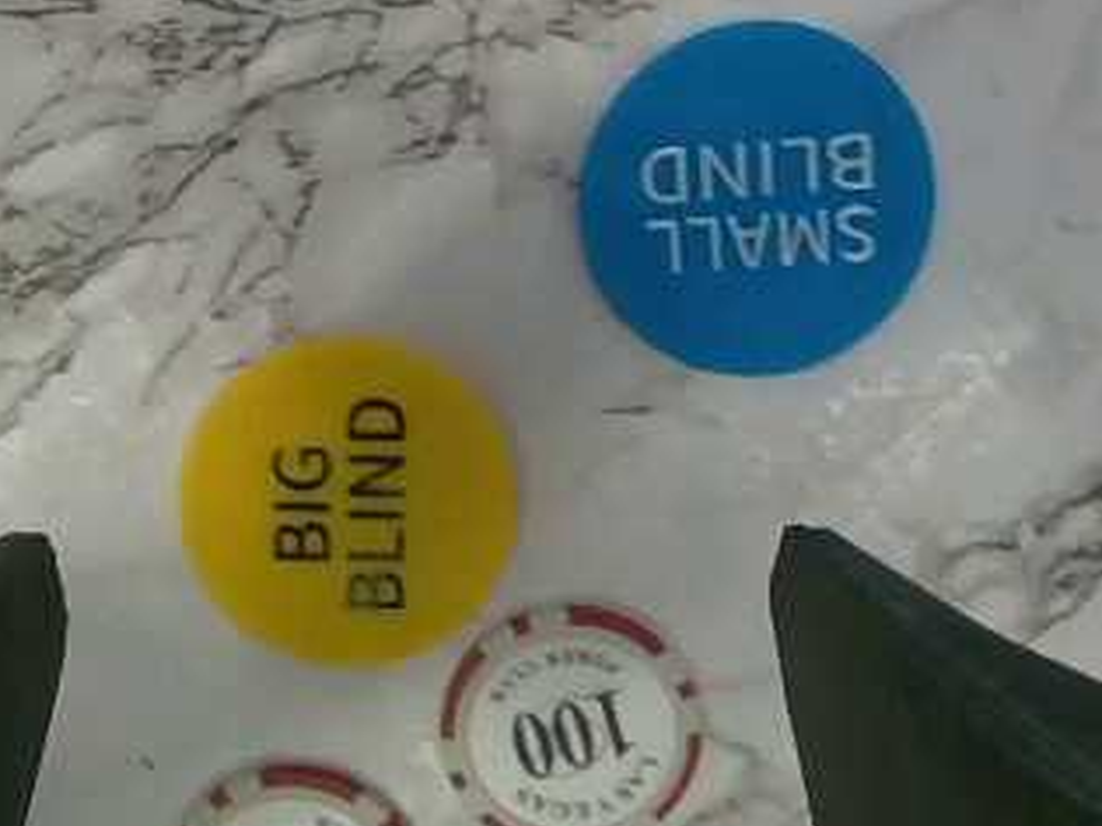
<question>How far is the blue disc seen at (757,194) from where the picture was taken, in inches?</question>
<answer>Its depth is about 7.6 in.</answer>
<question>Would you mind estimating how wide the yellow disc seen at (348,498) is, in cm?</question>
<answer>Around 5.1 cm, I'd say.</answer>
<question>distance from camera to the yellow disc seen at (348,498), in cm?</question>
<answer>That's 20.5 cm.</answer>
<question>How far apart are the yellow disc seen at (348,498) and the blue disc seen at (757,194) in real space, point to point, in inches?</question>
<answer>About 2.9 in.</answer>
